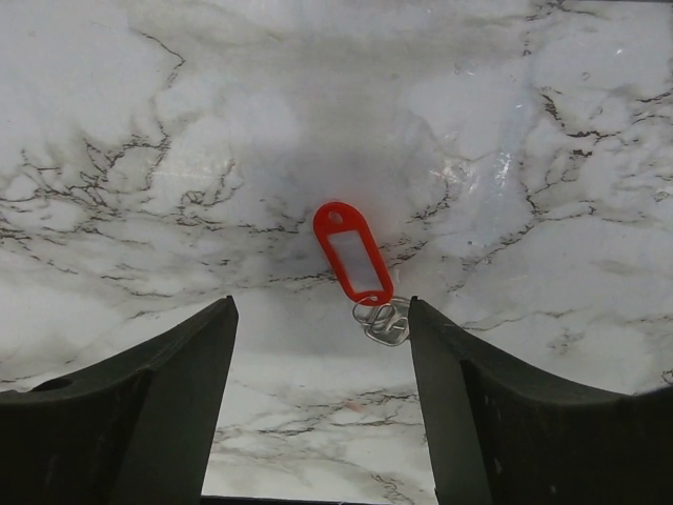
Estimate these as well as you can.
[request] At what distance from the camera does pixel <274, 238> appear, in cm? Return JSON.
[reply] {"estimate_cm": 16.3}
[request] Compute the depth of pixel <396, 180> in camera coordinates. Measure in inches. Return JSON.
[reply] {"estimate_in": 5.9}
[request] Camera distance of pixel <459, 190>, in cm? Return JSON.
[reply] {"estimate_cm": 15.2}
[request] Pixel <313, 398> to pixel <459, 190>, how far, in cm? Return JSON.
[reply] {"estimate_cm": 12.6}
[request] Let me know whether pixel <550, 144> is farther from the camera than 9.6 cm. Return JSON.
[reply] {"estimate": true}
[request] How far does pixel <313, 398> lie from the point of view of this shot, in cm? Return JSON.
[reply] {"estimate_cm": 21.0}
